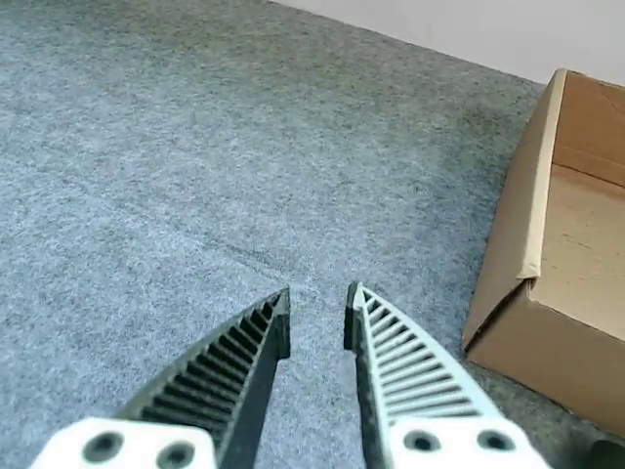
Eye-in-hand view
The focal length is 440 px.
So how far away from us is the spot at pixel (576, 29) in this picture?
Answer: 13.7 in.
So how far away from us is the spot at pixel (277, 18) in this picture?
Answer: 14.9 in.
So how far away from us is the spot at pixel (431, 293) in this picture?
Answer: 8.9 in.
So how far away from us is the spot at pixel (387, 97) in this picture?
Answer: 13.1 in.
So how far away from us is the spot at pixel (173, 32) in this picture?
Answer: 13.4 in.
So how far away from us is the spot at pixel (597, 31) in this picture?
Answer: 13.5 in.
